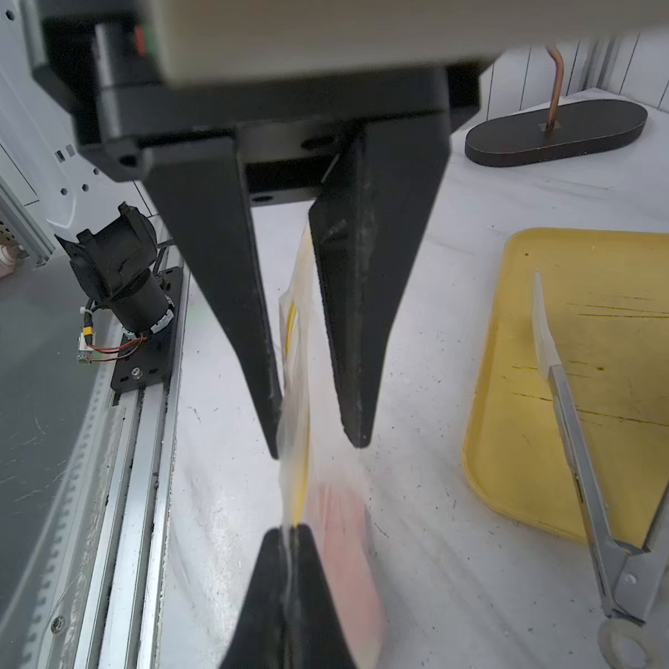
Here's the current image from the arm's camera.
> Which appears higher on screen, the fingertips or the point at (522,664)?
The fingertips.
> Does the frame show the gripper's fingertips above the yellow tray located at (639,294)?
No.
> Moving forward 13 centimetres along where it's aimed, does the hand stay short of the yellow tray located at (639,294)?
Yes.
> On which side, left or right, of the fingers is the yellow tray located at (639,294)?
Right.
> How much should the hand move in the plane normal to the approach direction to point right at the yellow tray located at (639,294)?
31.4 centimetres to the right and 3.2 centimetres down.
